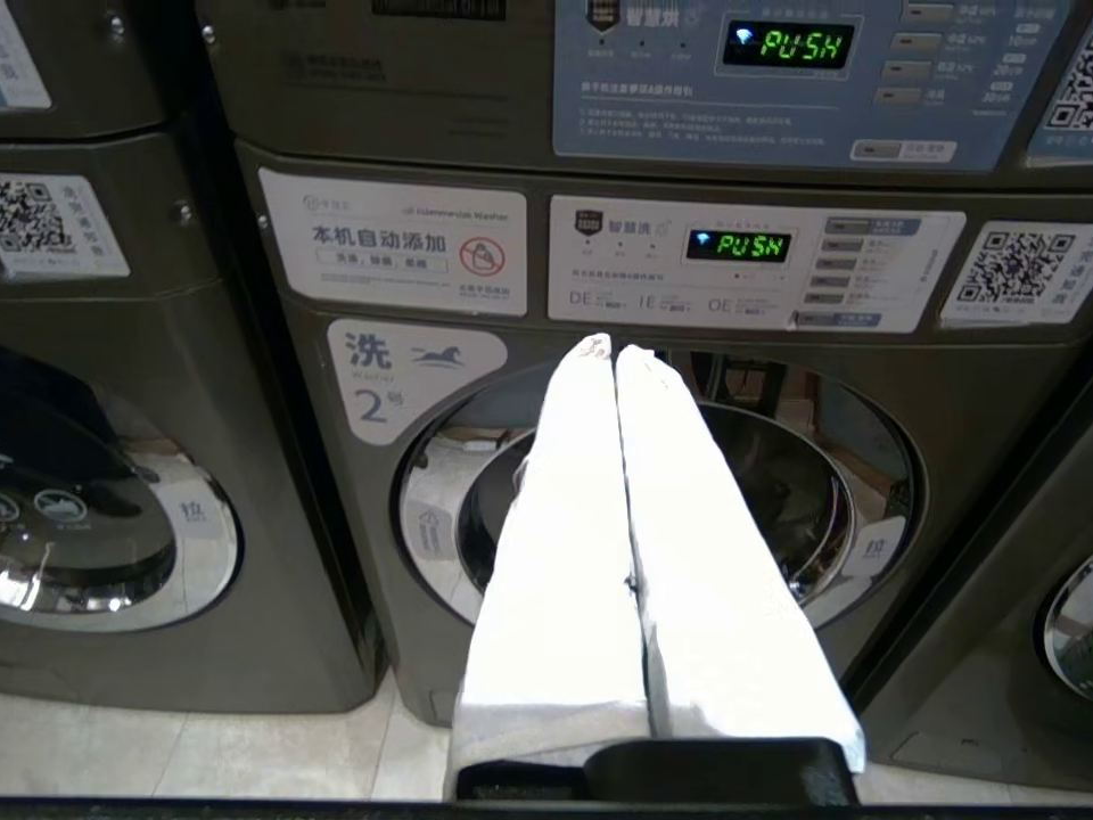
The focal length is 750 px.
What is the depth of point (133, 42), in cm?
48.1
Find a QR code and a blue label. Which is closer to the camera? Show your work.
QR code: at (1017, 263), depth ~ 52.8 cm
Blue label: at (698, 81), depth ~ 43.4 cm
Comparison: 43.4 < 52.8
Closer to the camera: blue label
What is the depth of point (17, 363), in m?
0.663
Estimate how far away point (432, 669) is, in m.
1.046
